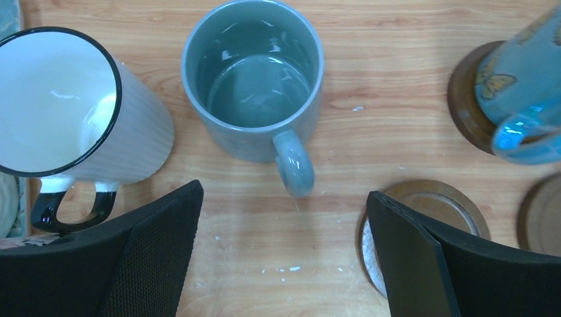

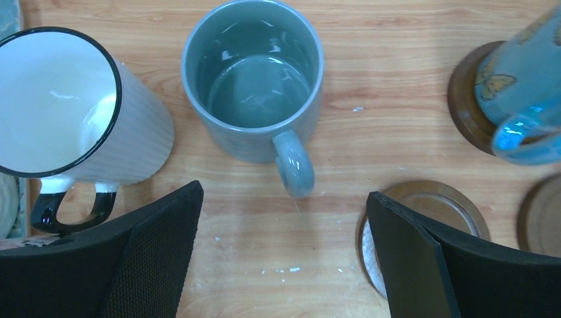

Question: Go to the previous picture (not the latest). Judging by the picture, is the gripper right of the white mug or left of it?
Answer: Right

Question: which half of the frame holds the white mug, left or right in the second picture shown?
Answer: Left

